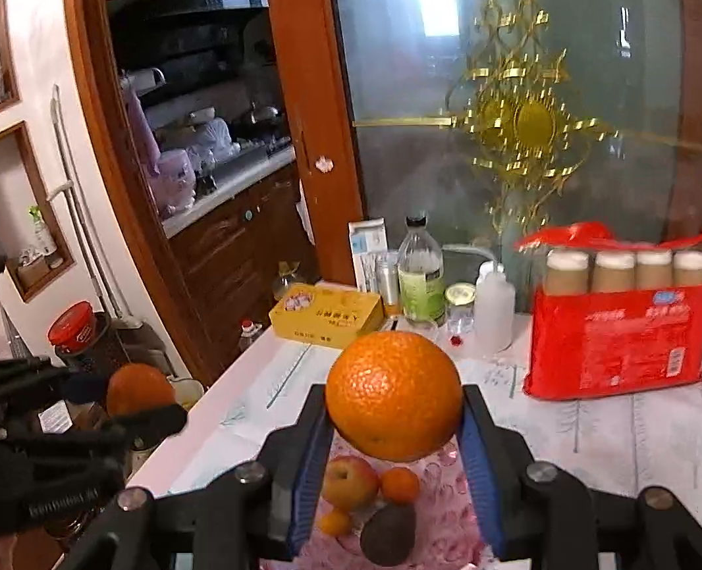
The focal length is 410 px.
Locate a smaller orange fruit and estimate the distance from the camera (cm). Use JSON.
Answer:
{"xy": [335, 523], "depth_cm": 38.8}

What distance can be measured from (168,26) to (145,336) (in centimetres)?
145.8

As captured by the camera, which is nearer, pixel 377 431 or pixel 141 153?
pixel 377 431

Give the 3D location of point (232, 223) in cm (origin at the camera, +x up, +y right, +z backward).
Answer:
(25.0, -48.6, -158.9)

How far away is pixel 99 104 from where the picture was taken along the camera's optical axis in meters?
0.913

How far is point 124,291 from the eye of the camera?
1404mm

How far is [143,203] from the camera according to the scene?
3.697 ft

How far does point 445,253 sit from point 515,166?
0.186m

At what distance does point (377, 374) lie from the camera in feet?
0.327

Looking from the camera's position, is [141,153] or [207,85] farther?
[207,85]

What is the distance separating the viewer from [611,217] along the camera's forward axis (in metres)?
0.532

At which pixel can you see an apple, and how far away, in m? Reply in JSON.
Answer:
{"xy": [350, 482], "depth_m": 0.400}

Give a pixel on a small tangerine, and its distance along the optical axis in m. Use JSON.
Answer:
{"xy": [400, 484], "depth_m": 0.404}

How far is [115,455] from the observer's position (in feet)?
0.481

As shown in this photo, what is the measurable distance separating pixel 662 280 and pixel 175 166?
1.481 meters

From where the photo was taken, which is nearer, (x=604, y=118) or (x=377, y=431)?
(x=377, y=431)

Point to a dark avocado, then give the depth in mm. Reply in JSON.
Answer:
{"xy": [388, 533], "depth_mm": 343}

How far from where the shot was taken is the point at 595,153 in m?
0.492

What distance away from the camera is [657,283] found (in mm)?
411

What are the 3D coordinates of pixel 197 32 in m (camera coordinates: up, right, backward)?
(1.316, -0.846, -1.709)

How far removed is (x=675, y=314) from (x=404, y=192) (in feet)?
1.584
